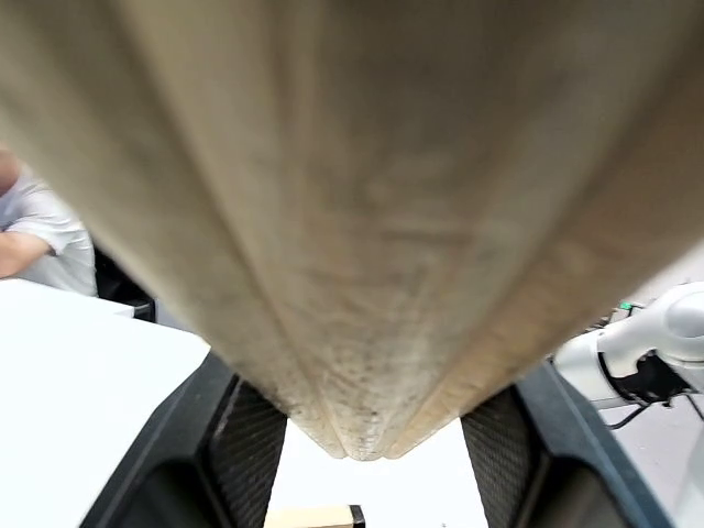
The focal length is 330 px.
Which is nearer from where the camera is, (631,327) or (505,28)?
(505,28)

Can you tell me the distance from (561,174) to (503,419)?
0.046 m

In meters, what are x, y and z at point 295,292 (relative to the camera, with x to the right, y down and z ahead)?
(-0.009, 0.001, 0.045)

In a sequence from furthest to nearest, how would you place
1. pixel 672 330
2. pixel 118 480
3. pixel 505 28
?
pixel 672 330, pixel 118 480, pixel 505 28

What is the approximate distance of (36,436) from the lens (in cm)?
35.8

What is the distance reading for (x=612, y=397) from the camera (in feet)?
1.007

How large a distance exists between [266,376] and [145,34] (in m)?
0.051

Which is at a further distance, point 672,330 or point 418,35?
point 672,330

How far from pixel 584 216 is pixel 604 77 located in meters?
0.013

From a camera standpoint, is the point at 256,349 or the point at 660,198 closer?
the point at 660,198

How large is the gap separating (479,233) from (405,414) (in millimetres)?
47

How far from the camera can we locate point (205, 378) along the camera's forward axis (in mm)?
63

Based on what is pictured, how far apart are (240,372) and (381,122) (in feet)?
0.165

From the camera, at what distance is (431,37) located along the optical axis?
29mm

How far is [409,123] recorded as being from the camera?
0.032m

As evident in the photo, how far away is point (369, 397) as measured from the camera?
6.4 centimetres

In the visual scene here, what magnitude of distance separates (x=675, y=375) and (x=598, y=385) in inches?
2.35

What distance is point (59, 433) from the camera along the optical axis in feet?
1.213

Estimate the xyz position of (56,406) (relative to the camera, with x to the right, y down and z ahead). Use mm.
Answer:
(-375, 149, 406)

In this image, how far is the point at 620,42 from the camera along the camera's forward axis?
2.8 cm

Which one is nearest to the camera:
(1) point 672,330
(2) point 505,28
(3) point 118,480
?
(2) point 505,28

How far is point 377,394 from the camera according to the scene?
6.3cm

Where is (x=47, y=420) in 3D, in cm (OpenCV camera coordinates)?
(-36.4, 15.7, 38.3)
